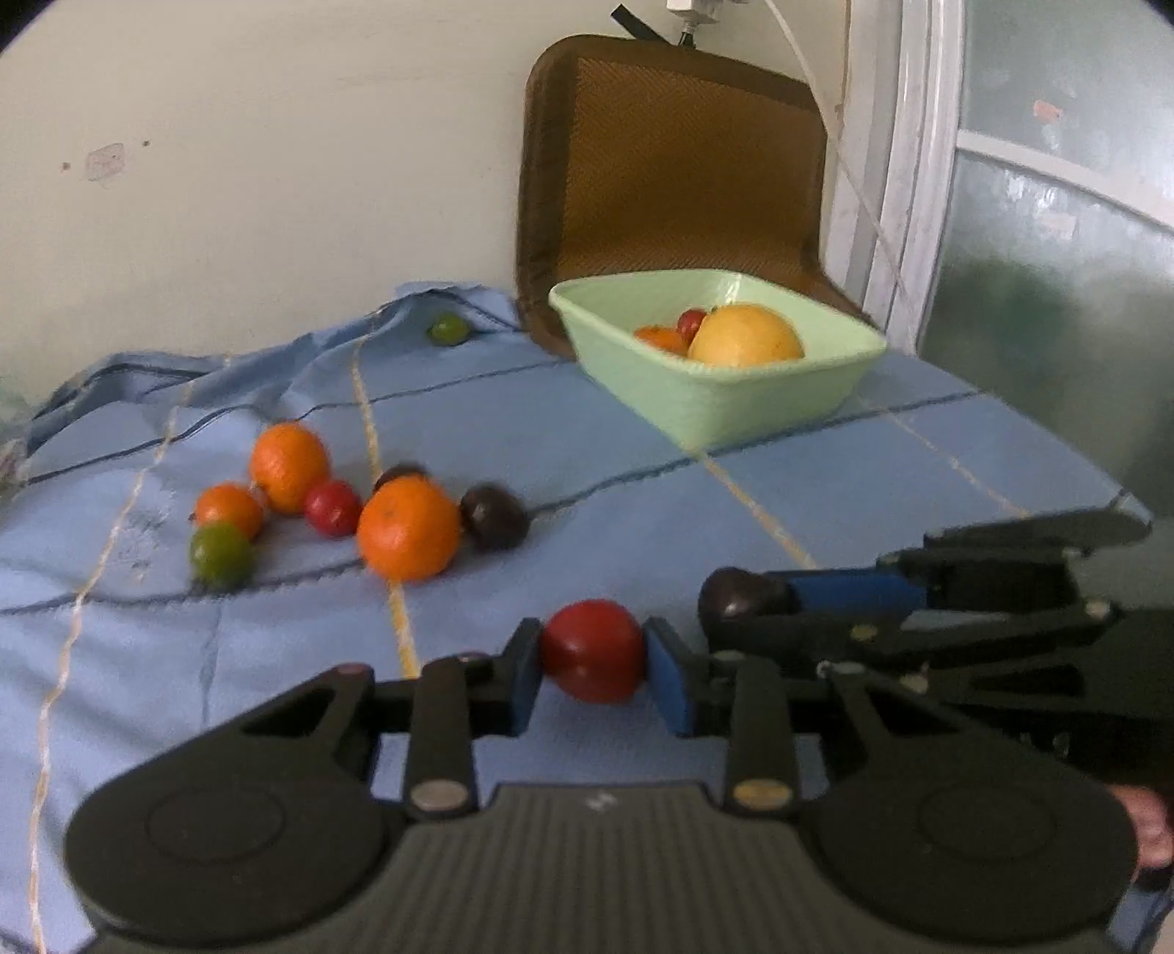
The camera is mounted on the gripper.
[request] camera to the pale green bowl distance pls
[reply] 25.0 cm
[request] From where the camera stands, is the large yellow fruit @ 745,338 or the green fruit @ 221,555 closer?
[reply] The green fruit
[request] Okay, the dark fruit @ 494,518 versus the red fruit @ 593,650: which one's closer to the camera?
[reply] The red fruit
